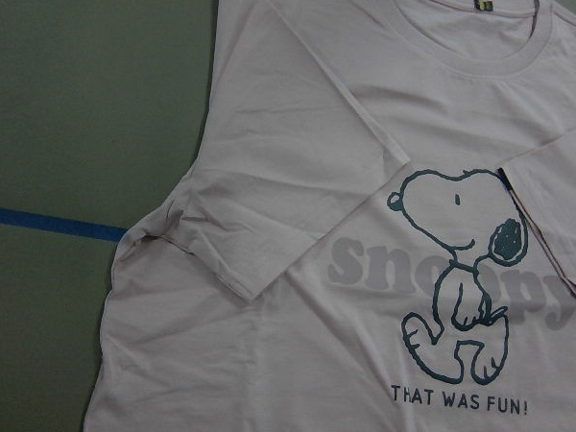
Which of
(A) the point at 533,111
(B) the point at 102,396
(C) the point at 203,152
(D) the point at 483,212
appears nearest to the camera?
(B) the point at 102,396

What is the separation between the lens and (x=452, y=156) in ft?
1.213

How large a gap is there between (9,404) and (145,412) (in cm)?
8.1

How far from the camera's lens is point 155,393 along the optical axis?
0.944 ft

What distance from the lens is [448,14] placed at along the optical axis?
405 millimetres

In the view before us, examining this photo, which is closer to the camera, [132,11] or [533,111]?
[132,11]

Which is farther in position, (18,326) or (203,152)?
(203,152)

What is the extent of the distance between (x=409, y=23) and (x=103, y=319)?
34.5 centimetres

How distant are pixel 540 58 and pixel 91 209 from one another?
410 mm

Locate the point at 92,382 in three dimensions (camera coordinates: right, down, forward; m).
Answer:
(-0.124, 0.106, 0.285)

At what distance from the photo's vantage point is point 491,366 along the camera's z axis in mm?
332

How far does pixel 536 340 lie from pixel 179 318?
0.887 feet

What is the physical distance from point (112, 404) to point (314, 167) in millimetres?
213

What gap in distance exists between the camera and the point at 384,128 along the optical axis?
0.365m

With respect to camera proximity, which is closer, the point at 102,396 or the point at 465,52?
the point at 102,396

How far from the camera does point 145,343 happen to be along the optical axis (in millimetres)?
294

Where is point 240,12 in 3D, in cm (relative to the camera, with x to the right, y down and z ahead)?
(-3.9, -16.7, 36.6)

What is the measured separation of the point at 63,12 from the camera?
13.41 inches

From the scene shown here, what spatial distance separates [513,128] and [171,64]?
0.293 m

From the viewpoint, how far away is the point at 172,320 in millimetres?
300

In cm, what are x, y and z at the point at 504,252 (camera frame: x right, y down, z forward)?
(17.4, 3.0, 35.7)

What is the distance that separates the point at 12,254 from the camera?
0.966ft

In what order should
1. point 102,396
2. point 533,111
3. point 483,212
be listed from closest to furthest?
1. point 102,396
2. point 483,212
3. point 533,111
